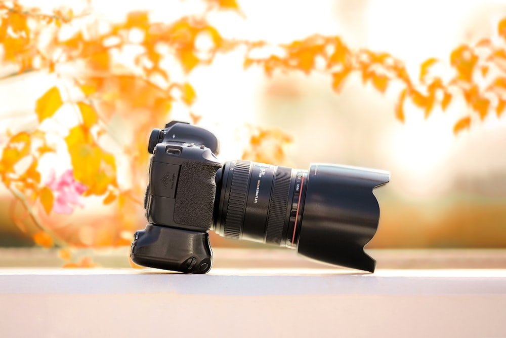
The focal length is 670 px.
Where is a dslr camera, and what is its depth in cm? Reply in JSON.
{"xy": [250, 206], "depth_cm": 70.6}
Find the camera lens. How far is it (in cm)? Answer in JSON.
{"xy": [302, 209], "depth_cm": 70.2}
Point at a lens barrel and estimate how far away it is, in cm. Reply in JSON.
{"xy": [258, 202], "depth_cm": 70.7}
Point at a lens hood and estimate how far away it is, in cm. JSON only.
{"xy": [340, 215], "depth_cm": 68.7}
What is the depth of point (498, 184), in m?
1.222
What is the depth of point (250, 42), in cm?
107.1
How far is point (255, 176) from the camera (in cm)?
71.4
